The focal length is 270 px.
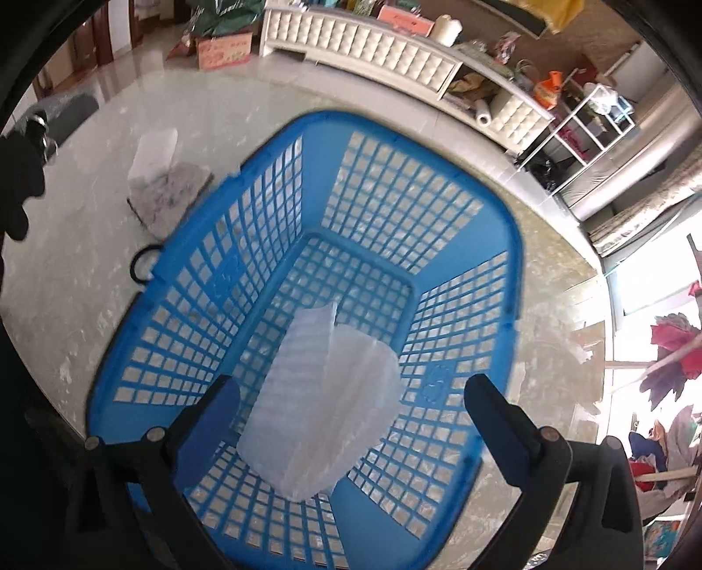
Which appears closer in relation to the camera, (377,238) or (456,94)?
(377,238)

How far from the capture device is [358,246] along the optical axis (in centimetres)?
23.0

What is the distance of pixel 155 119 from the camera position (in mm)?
225

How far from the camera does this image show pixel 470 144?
1114 millimetres

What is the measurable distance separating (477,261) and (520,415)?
13.6 cm

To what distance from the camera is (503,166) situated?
1.141 metres

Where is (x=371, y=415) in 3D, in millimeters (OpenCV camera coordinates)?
(9, 61, 131)

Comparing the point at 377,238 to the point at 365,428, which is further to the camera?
the point at 377,238

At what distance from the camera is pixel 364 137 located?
0.157 m

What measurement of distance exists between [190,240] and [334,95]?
1257mm

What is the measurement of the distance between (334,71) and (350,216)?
4.727 feet

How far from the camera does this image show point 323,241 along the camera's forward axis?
0.733ft

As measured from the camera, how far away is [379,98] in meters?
1.044

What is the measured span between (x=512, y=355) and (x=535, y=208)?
1420mm

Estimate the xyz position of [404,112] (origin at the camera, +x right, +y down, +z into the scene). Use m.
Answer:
(0.247, -0.893, 1.051)

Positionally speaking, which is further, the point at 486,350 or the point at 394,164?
the point at 394,164

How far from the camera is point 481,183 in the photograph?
156 millimetres

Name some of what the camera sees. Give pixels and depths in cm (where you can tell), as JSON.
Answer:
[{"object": "white foam pouch", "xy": [325, 417]}, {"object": "basket", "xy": [421, 219], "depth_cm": 19.8}, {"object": "grey cloth", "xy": [169, 195], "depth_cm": 19.7}]
